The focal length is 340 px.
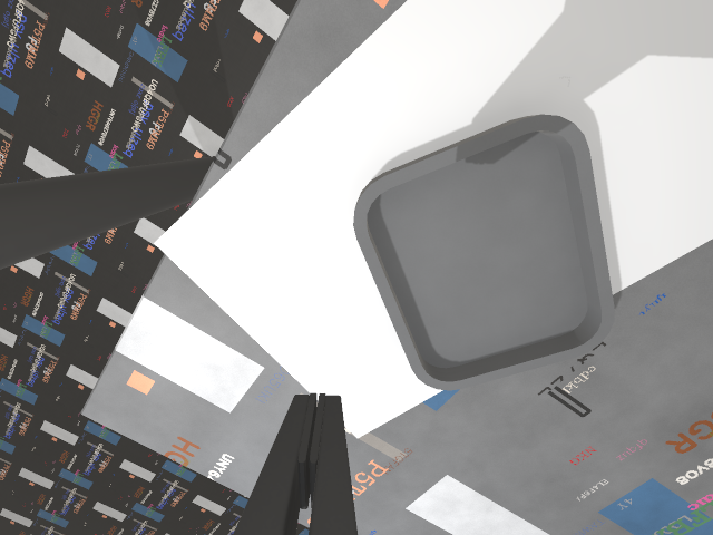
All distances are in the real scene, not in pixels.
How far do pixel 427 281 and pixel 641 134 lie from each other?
0.453ft

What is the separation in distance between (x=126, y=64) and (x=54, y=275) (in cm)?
76.3

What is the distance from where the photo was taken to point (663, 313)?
21.8 centimetres

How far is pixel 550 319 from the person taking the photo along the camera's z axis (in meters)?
0.219

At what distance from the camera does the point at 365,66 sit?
0.174 meters

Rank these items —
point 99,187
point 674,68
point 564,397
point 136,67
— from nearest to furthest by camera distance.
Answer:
1. point 674,68
2. point 564,397
3. point 99,187
4. point 136,67

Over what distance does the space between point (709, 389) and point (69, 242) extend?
680 millimetres

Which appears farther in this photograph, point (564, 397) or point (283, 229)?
point (564, 397)

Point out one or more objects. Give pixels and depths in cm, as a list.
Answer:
- tray (490, 253): 20.4 cm

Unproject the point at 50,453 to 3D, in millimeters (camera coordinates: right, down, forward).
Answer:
(-1363, 826, 1493)

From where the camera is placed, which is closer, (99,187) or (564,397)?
(564,397)

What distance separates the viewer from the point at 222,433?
27.4 cm

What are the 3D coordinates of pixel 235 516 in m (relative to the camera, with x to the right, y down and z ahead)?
(-0.576, 1.186, 1.596)

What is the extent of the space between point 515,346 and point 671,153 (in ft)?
0.456

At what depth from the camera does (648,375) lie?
23.5 cm

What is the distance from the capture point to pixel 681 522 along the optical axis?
288 millimetres

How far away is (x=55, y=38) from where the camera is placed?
0.898 metres

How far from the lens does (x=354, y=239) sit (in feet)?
0.682
